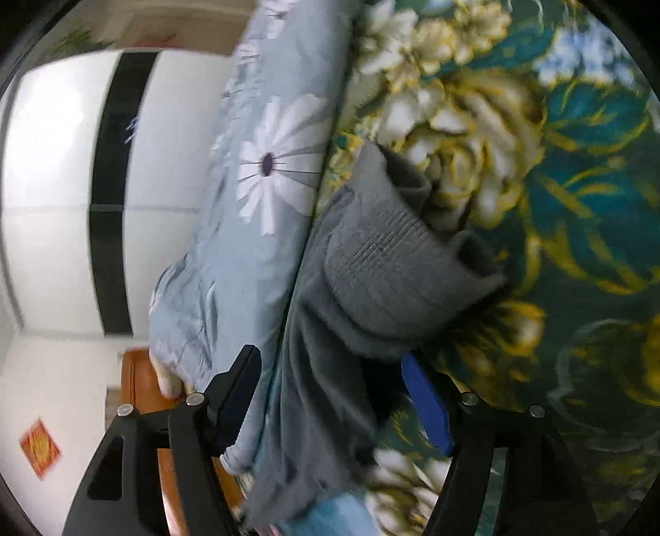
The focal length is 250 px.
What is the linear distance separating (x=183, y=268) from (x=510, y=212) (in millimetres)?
1367

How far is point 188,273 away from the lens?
115.4 centimetres

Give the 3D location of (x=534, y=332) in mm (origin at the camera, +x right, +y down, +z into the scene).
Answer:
(129, 31, 118)

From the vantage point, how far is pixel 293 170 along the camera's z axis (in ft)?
0.999

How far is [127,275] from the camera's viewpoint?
135.7 cm

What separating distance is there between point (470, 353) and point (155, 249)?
1780 millimetres

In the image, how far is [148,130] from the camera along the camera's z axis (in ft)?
3.229

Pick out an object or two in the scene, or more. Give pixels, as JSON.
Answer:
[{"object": "red-gold wall decoration", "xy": [40, 447]}]

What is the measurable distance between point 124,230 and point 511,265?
182.5cm

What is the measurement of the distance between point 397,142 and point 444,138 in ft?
0.179

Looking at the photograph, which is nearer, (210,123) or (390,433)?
(390,433)

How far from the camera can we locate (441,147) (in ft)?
0.589

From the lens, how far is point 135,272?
1379 millimetres

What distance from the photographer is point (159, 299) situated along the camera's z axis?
3.455 ft

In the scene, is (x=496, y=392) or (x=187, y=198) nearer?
(x=496, y=392)

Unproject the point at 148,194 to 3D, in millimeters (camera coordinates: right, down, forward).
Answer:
(-1107, -543, 1191)

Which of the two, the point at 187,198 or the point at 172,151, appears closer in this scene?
the point at 172,151

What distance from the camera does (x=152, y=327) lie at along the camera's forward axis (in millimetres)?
1013
